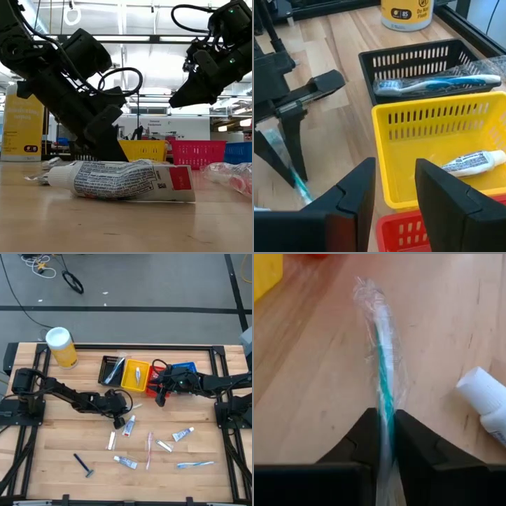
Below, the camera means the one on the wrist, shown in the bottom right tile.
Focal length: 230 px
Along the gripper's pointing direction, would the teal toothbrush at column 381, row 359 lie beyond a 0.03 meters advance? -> no
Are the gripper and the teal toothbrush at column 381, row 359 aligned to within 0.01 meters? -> no
